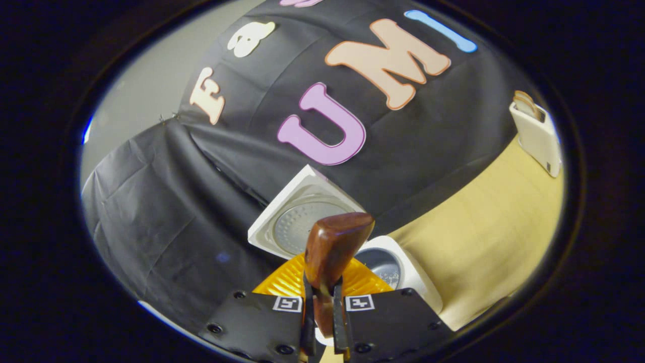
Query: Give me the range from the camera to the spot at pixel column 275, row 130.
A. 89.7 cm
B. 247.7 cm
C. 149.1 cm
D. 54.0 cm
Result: D
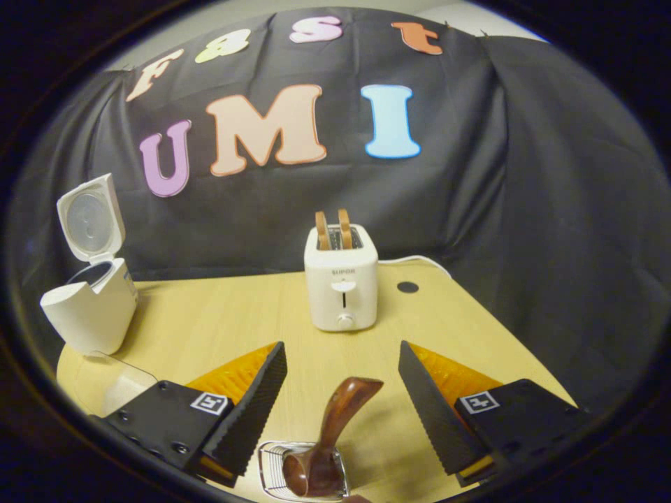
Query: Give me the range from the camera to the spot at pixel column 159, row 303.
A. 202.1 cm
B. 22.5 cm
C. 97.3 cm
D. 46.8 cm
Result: D
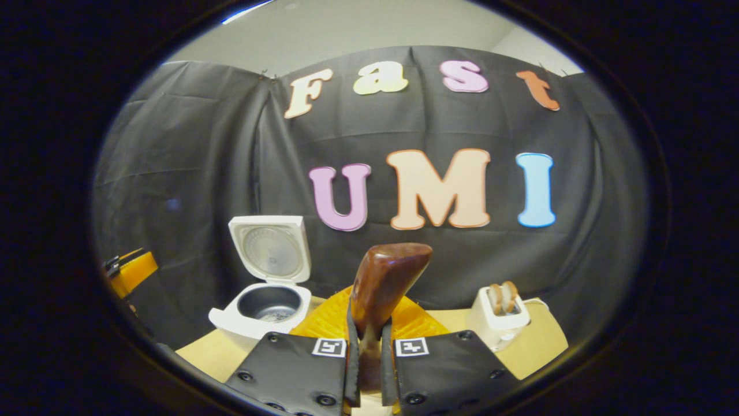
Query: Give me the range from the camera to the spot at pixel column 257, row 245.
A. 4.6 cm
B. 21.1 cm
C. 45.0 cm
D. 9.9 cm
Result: C
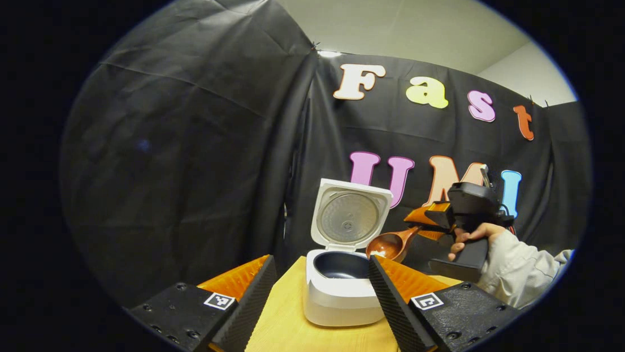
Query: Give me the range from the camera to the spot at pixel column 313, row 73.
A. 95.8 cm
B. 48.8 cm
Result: A
